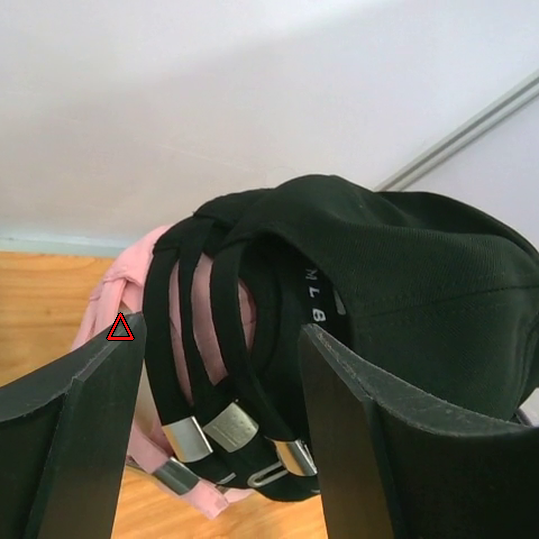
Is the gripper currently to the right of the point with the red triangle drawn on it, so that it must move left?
Yep.

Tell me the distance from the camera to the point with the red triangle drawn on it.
The range from the camera to the point with the red triangle drawn on it is 13.1 centimetres.

